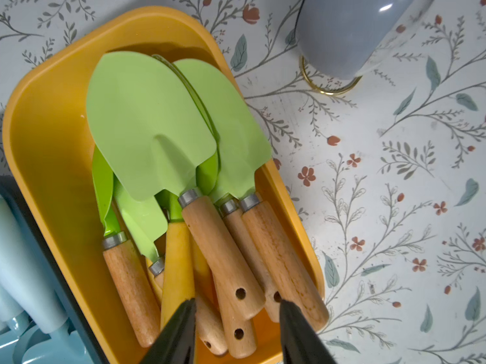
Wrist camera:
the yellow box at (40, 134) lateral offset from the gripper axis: 155 mm left
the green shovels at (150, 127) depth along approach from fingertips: 101 mm
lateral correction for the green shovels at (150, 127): Left
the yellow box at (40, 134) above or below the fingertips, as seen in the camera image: Above
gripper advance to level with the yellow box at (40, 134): 103 mm
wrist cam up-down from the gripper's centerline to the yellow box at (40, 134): 49 mm up
